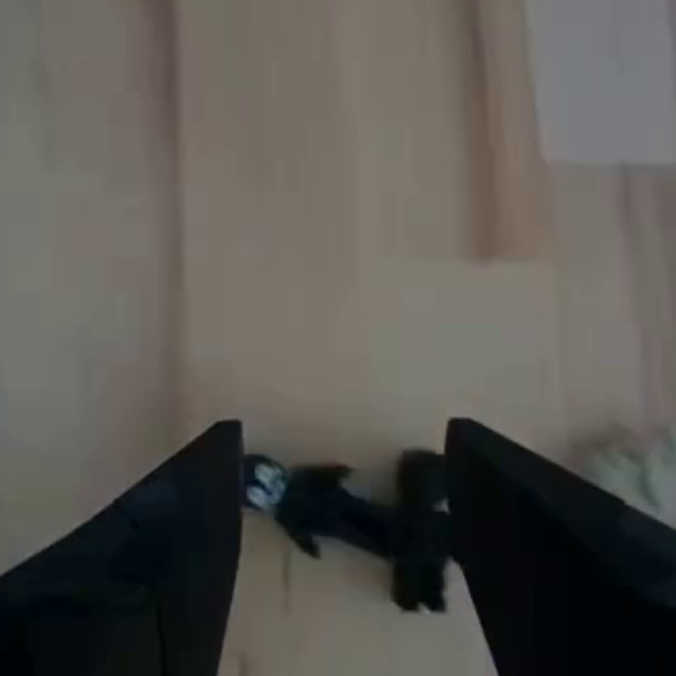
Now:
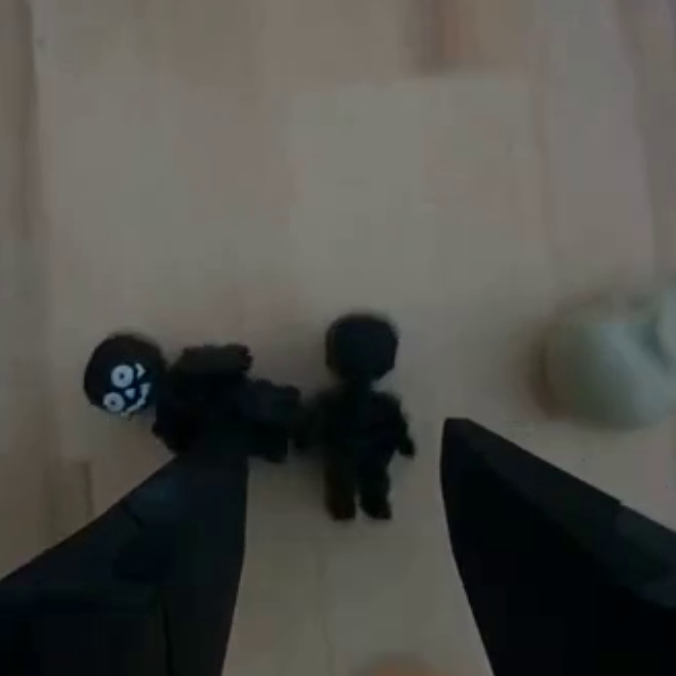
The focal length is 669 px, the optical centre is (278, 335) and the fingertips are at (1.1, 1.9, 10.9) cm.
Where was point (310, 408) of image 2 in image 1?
[385, 519]
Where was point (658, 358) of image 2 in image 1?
[647, 499]
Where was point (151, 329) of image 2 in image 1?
[269, 450]
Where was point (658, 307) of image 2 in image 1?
[647, 460]
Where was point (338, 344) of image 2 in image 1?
[410, 470]
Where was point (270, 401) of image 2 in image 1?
[359, 513]
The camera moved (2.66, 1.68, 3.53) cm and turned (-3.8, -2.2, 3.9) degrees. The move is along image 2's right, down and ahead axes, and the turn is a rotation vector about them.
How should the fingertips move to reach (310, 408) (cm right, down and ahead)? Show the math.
Same point in image 1: (385, 519)
Lens distortion: small
Corrected for the turn = (385, 519) rotated by (3.8, 2.2, -3.9) degrees = (420, 465)
Shift in x = 420 - 310 = 110 px
Pixels from centre = 420 - 278 = 142 px
Depth = (focal length · move right - pixels from centre · move ahead) / shift = (669 · 2.66 - 142 · 3.53) / 110 = (1779.54 - 501.26) / 110 = 1278.28 / 110 = 11.6 cm
Right of the camera = (x - centre x) · depth / focal length = (310 - 278) · 11.6 / 669 = 0.6 cm
Down from the camera = (y - centre y) · depth / focal length = (408 - 335) · 11.6 / 669 = 1.3 cm
Offset = (right, down, depth) - fingertips = (0.6, 1.3, 11.6) - (1.1, 1.9, 10.9) = (-0.5, -0.6, 0.7) cm
If I closed now, would that point be between the fingertips? maybe
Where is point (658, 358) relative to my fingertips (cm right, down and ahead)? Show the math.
Same point in image 1: (647, 499)
Lens distortion: small
Corrected for the turn = (647, 499) rotated by (3.8, 2.2, -3.9) degrees = (685, 429)
Shift in y = 429 - 358 = 71 px
Pixels from centre = 429 - 335 = 94 px
Depth = (focal length · move down - pixels from centre · move ahead) / shift = (669 · 1.68 - 94 · 3.53) / 71 = (1123.92 - 331.82) / 71 = 792.1 / 71 = 11.2 cm
Right of the camera = (x - centre x) · depth / focal length = (658 - 278) · 11.2 / 669 = 6.4 cm
Down from the camera = (y - centre y) · depth / focal length = (358 - 335) · 11.2 / 669 = 0.4 cm
Offset = (right, down, depth) - fingertips = (6.4, 0.4, 11.2) - (1.1, 1.9, 10.9) = (5.3, -1.5, 0.3) cm
If I closed now, would that point be between the fingertips? no
